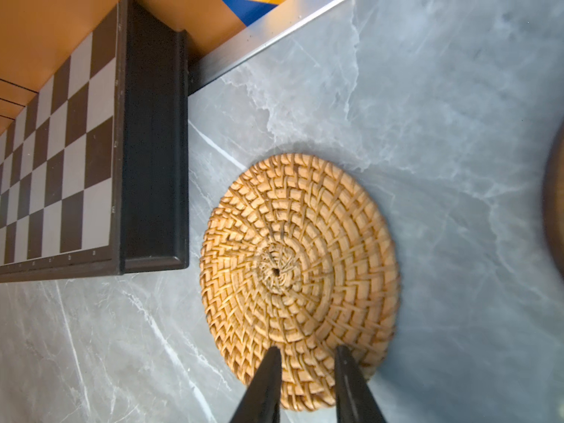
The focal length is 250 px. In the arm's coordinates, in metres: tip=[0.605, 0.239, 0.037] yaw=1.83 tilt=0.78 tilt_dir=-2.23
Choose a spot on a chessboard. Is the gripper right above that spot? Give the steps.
Chessboard: pixel (51, 173)
Spot straight below the gripper: (318, 348)
Error right in the picture ≈ -0.210 m
Error up in the picture ≈ 0.093 m
Picture right, in the arm's axes = (cos(yaw), sin(yaw)) = (cos(1.83), sin(1.83)) = (-0.256, 0.967)
Picture up, in the arm's axes = (-sin(yaw), cos(yaw)) = (-0.967, -0.256)
Move = error right * picture right + error up * picture up = -0.210 * (-0.256, 0.967) + 0.093 * (-0.967, -0.256) = (-0.036, -0.227) m
Target = tip + move = (0.605, 0.239) + (-0.036, -0.227) = (0.569, 0.012) m
Distance to move = sqrt((-0.036)^2 + (-0.227)^2) = 0.230 m
Lined up (within 0.02 m)? 0.230 >= 0.02, so no
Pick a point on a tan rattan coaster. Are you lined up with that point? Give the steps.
Tan rattan coaster: pixel (298, 277)
Spot straight below the gripper: (318, 348)
Error right in the picture ≈ -0.010 m
Error up in the picture ≈ 0.026 m
Picture right, in the arm's axes = (cos(yaw), sin(yaw)) = (cos(1.83), sin(1.83)) = (-0.256, 0.967)
Picture up, in the arm's axes = (-sin(yaw), cos(yaw)) = (-0.967, -0.256)
Move = error right * picture right + error up * picture up = -0.010 * (-0.256, 0.967) + 0.026 * (-0.967, -0.256) = (-0.023, -0.016) m
Target = tip + move = (0.605, 0.239) + (-0.023, -0.016) = (0.582, 0.223) m
Distance to move = sqrt((-0.023)^2 + (-0.016)^2) = 0.028 m
Lined up (within 0.02 m)? 0.028 >= 0.02, so no
